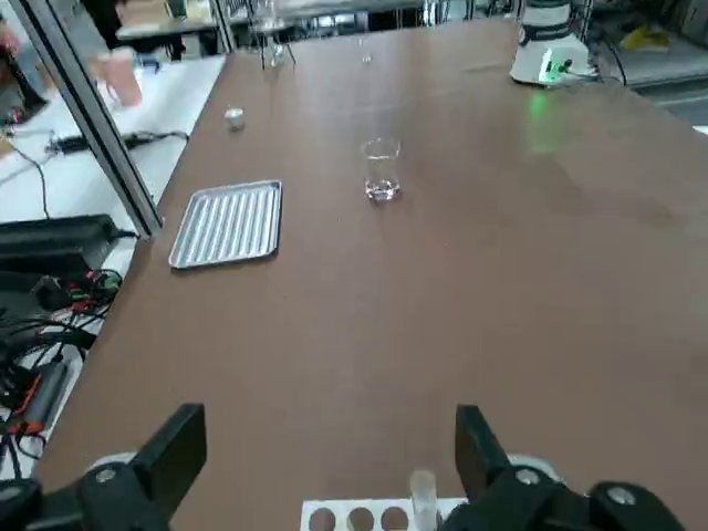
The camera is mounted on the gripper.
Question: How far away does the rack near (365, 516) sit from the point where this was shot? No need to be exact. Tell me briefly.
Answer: The rack near (365, 516) sits 14 inches from the camera.

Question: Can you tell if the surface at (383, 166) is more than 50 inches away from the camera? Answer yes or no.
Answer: No

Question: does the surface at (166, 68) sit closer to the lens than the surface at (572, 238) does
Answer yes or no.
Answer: No

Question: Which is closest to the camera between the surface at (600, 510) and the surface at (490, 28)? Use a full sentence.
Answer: Between the surface at (600, 510) and the surface at (490, 28), the lens is nearest to the surface at (600, 510).

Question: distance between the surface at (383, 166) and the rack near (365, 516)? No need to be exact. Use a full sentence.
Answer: The surface at (383, 166) and the rack near (365, 516) are 27 inches apart.

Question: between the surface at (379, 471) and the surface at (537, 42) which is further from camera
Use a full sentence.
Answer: Of the surface at (379, 471) and the surface at (537, 42), the camera is farther from the surface at (537, 42).

